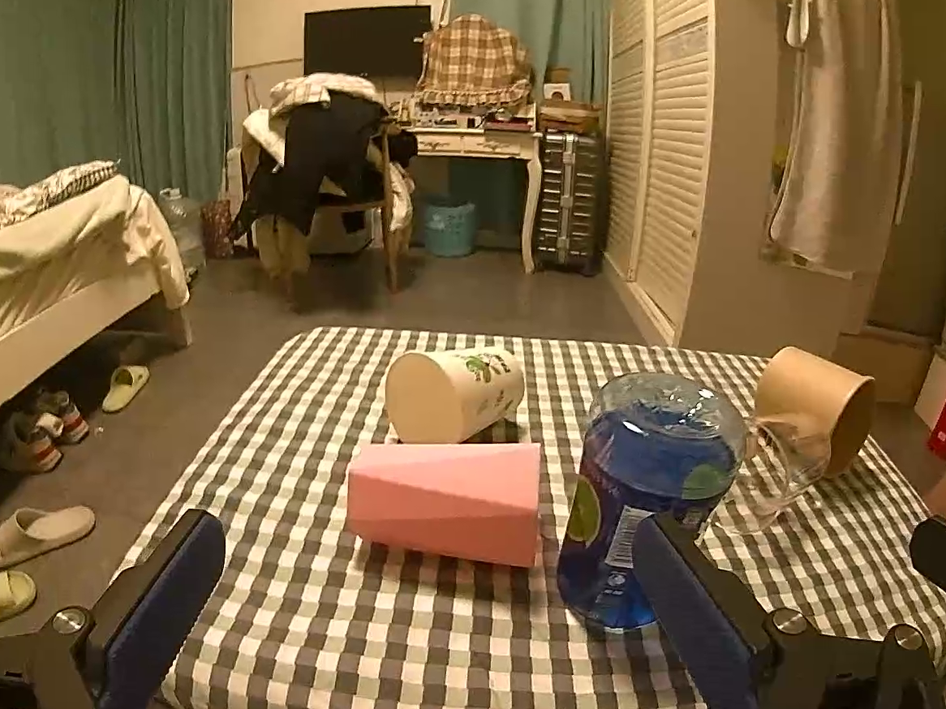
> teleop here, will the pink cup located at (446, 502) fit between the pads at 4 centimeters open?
no
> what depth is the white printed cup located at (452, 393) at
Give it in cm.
30.2 centimeters
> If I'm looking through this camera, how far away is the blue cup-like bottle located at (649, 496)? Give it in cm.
17.2 centimeters
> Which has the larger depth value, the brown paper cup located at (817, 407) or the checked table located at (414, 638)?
the brown paper cup
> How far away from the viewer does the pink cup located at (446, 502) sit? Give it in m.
0.229 meters
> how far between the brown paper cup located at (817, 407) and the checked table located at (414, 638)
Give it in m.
0.316 meters
